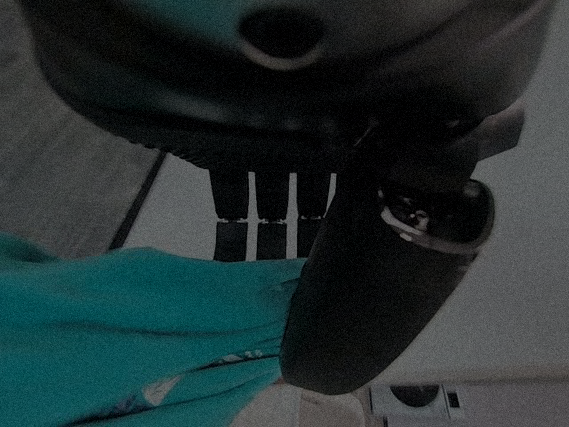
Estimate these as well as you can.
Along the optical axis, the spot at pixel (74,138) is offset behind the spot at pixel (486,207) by 591 millimeters.
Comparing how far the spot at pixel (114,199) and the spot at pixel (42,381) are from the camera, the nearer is the spot at pixel (42,381).
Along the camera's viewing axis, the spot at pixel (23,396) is 99 millimeters out.
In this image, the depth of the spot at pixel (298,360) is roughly 92 millimeters.
